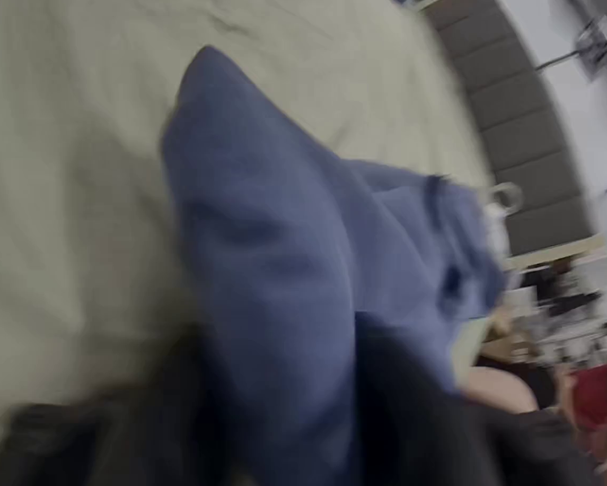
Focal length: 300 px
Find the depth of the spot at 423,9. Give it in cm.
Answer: Approximately 97.6cm.
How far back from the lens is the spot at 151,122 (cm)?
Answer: 9.1cm from the camera.
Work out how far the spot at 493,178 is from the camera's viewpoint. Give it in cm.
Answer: The depth is 94.0cm.
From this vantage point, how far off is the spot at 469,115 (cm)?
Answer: 91.2cm.
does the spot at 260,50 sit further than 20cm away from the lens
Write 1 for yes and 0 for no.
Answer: 0
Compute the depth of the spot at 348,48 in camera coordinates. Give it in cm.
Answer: Roughly 23.9cm.
